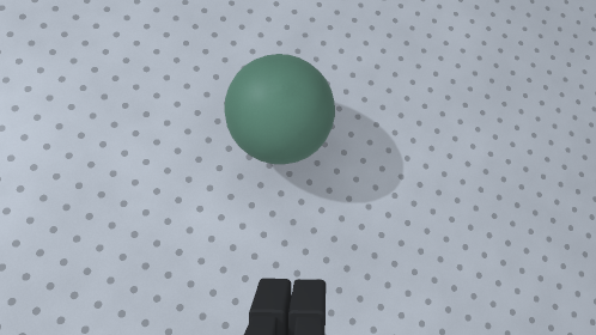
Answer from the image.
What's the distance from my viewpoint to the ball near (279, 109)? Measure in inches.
Roughly 8.9in from the viewpoint.

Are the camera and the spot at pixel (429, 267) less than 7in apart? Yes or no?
No.

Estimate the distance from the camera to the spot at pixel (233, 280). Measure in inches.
The camera is 10.4in from the spot at pixel (233, 280).

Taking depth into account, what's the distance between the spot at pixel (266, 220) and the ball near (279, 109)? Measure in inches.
3.1in or so.

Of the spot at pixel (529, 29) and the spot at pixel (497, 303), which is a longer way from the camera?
The spot at pixel (529, 29) is more distant.

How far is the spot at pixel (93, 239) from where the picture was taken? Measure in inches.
10.3in.

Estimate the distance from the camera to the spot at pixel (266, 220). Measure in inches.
Roughly 10.8in from the viewpoint.

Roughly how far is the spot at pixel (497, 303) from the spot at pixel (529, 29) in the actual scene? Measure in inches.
Roughly 8.3in.

